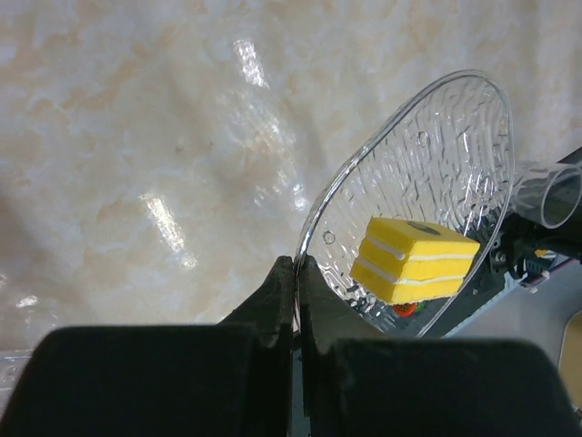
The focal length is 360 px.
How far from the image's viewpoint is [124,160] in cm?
22.7

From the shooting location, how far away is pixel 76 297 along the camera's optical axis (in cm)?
24.0

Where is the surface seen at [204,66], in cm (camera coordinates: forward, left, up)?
(23.1, 6.0, 10.0)

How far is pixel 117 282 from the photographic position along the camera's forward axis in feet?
0.819

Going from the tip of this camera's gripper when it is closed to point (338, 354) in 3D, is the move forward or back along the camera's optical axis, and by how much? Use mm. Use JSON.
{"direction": "back", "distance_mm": 114}

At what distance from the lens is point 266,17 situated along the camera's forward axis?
9.40 inches

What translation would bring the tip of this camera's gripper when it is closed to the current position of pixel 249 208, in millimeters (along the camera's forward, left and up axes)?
(128, 37, 28)

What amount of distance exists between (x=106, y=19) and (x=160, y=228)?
0.132 metres

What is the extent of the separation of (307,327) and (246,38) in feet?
0.716

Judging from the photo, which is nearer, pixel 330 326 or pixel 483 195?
pixel 330 326

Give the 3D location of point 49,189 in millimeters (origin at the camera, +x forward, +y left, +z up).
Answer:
(214, 150, 18)

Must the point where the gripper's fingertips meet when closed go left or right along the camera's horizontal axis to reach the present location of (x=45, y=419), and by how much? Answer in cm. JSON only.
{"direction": "left", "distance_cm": 2.2}

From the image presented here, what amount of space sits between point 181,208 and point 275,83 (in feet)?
0.369

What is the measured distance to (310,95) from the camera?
27.0cm

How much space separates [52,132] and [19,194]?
42 millimetres

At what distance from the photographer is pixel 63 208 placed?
0.723 feet

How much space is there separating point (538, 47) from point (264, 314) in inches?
16.97

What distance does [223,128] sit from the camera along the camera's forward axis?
0.818ft

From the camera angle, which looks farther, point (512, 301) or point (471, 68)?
point (512, 301)

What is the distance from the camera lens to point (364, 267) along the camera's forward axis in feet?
0.548

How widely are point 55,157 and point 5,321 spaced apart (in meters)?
0.113

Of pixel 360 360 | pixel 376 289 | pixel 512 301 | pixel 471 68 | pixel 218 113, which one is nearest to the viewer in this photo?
pixel 360 360

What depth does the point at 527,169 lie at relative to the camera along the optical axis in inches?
16.10

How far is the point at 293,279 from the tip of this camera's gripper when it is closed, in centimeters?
3.4

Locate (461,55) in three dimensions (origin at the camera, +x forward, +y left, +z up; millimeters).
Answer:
(323, -152, 150)

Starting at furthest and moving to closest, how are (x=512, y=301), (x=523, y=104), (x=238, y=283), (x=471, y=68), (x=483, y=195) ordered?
(x=512, y=301) > (x=523, y=104) > (x=471, y=68) > (x=238, y=283) > (x=483, y=195)

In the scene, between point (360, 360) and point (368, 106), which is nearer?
point (360, 360)
